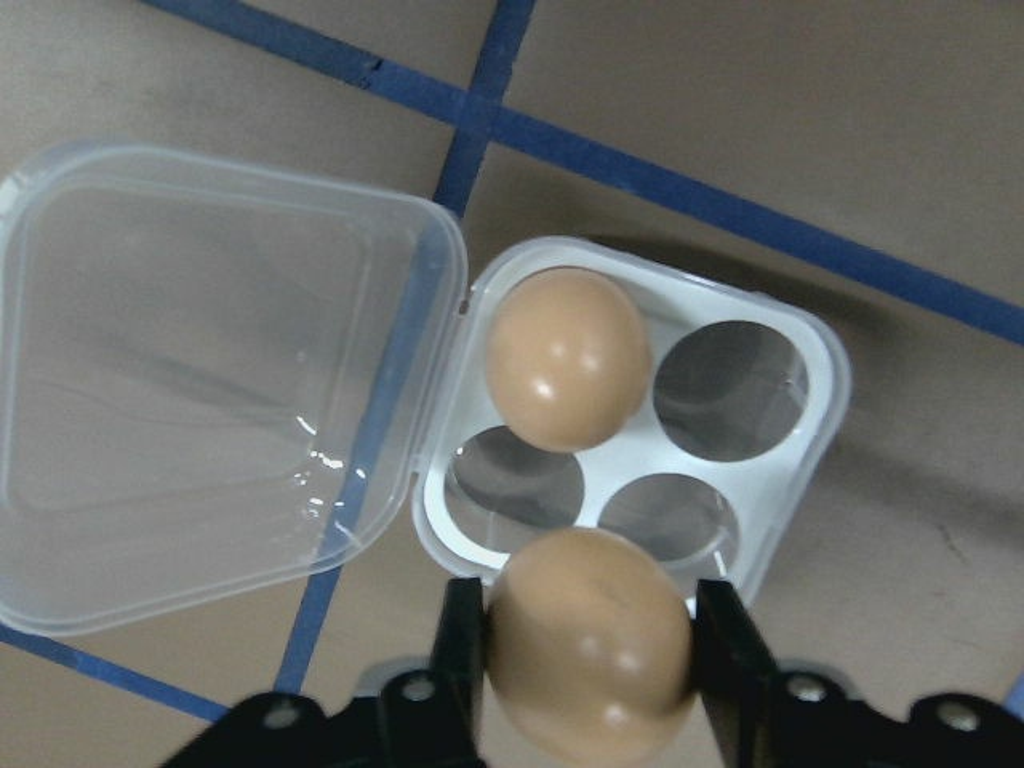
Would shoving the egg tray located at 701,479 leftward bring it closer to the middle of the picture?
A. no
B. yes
B
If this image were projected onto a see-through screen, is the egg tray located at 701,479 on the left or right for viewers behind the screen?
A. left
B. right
A
